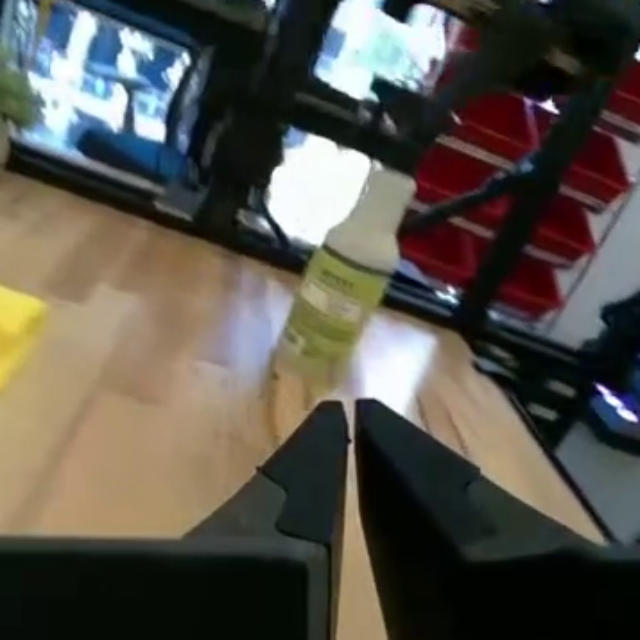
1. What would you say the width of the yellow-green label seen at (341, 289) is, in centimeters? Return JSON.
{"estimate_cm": 6.2}
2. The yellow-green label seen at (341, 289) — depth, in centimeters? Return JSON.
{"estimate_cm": 47.2}
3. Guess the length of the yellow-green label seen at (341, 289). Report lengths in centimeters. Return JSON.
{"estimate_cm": 9.0}
